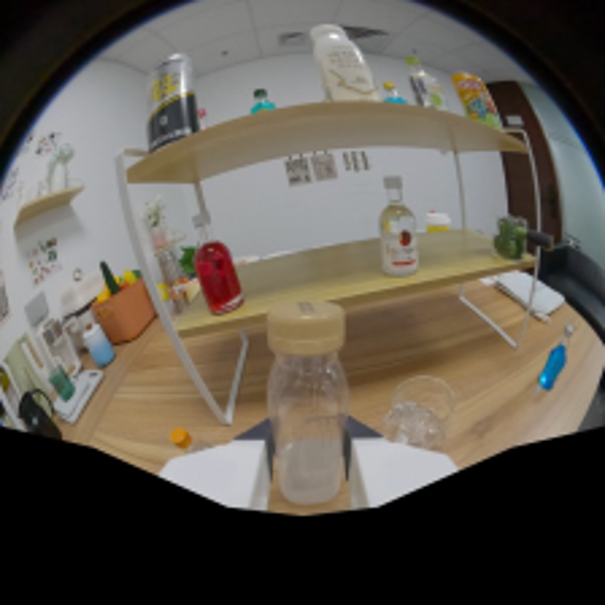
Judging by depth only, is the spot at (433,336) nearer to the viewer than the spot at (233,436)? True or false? false
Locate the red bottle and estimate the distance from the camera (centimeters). (217,276), 20.9 centimetres
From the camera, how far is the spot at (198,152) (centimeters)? 16.7 centimetres
